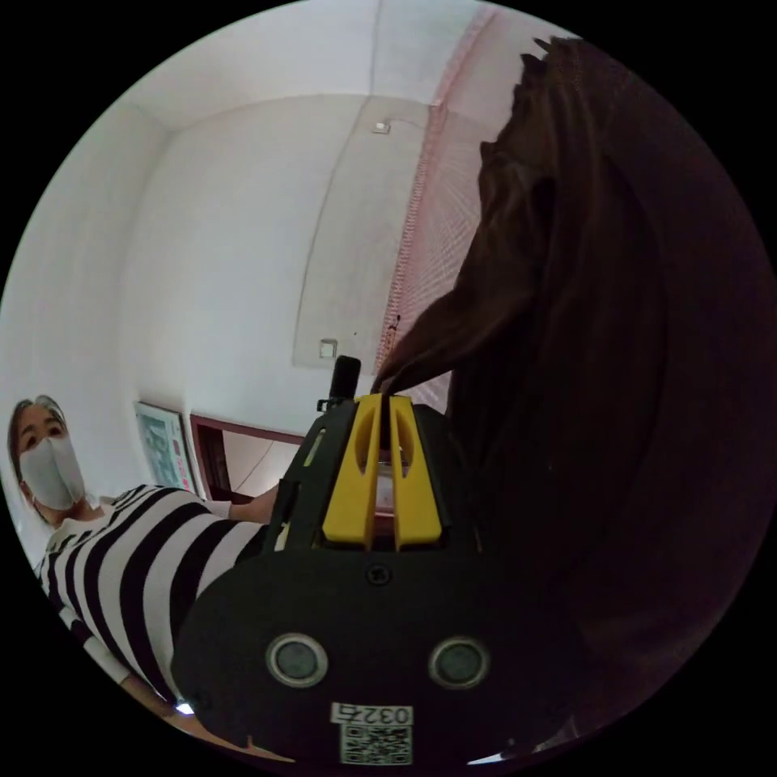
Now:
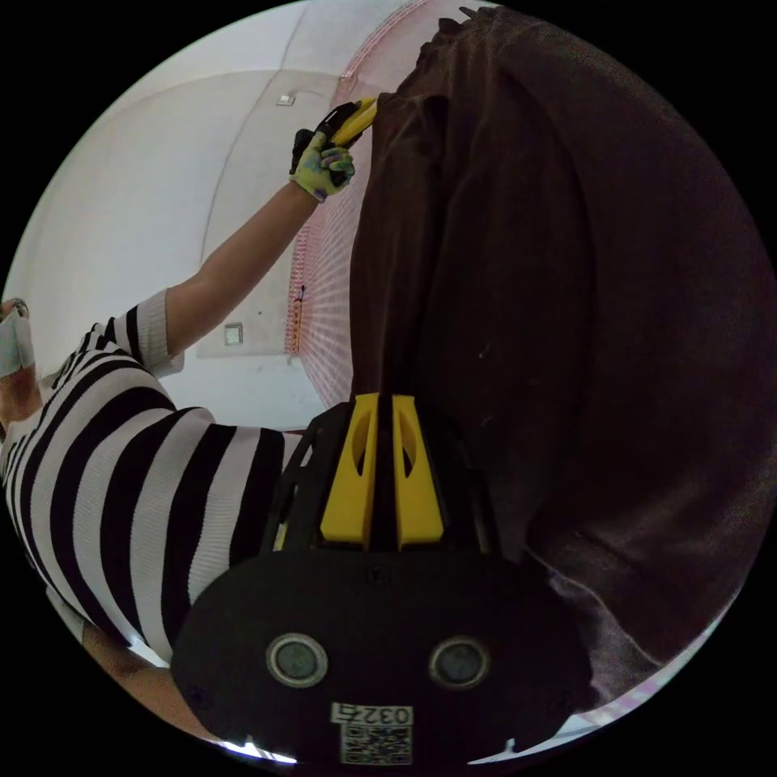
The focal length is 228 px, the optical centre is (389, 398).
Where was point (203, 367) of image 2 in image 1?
[296, 375]
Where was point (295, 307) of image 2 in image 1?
[388, 334]
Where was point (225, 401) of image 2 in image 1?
[311, 406]
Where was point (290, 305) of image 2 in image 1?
[384, 331]
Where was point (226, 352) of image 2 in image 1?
[320, 364]
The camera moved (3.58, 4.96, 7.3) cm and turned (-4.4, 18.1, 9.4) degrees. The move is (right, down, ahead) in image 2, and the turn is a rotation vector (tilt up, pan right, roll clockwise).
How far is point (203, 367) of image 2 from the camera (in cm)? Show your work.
Same point in image 1: (296, 375)
Lens distortion: too large to triangulate
Depth by eye ≈ 96.2 cm
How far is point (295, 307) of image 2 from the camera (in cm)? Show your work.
Same point in image 1: (388, 334)
Lens distortion: too large to triangulate
Depth by eye ≈ 100.9 cm
